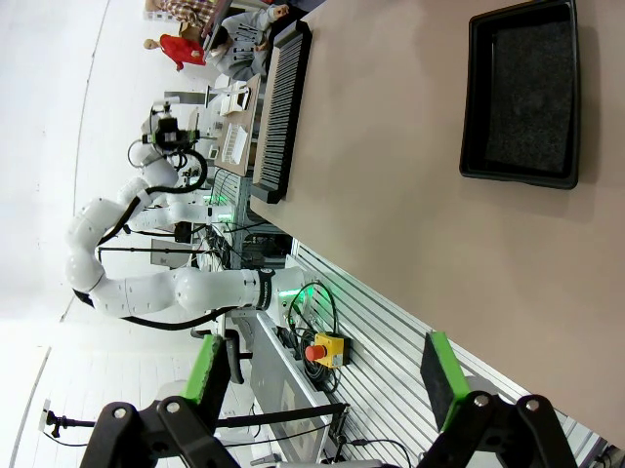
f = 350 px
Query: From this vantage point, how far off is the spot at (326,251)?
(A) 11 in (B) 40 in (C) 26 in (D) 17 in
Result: C
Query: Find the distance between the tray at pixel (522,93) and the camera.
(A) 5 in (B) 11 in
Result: B
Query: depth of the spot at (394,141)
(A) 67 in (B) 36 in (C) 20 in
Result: C
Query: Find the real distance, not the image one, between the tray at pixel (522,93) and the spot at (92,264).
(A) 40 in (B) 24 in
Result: A
